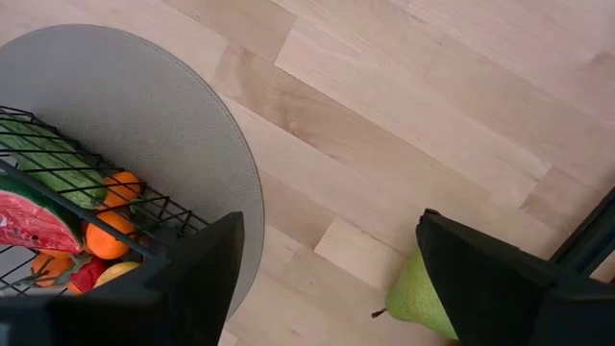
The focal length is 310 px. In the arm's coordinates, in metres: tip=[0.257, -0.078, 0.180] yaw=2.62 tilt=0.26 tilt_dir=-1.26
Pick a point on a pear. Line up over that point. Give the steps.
Pear: at (413, 304)
Where the gripper would land: (359, 153)
Error right in the image ≈ 0.050 m
Error up in the image ≈ -0.115 m
Image right, in the arm's axes = (cos(yaw), sin(yaw)) = (cos(2.62), sin(2.62)) = (-0.867, 0.498)
Image up, in the arm's axes = (-sin(yaw), cos(yaw)) = (-0.498, -0.867)
Move = error right × image right + error up × image up = 0.050 × (-0.867, 0.498) + (-0.115) × (-0.498, -0.867) = (0.014, 0.125) m
Goal = tip + move = (0.257, -0.078) + (0.014, 0.125) = (0.271, 0.047) m
Length of the move = √(0.014² + 0.125²) = 0.126 m
Lined up already (within 0.02 m)? 0.126 ≥ 0.02, so no
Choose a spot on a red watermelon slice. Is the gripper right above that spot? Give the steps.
Red watermelon slice: at (39, 225)
Where the gripper would land: (359, 153)
Error right in the image ≈ -0.270 m
Error up in the image ≈ -0.058 m
Image right, in the arm's axes = (cos(yaw), sin(yaw)) = (cos(2.62), sin(2.62)) = (-0.867, 0.498)
Image up, in the arm's axes = (-sin(yaw), cos(yaw)) = (-0.498, -0.867)
Move = error right × image right + error up × image up = -0.270 × (-0.867, 0.498) + (-0.058) × (-0.498, -0.867) = (0.263, -0.084) m
Goal = tip + move = (0.257, -0.078) + (0.263, -0.084) = (0.520, -0.162) m
Length of the move = √(0.263² + (-0.084)²) = 0.276 m
Lined up (within 0.02 m)? 0.276 ≥ 0.02, so no
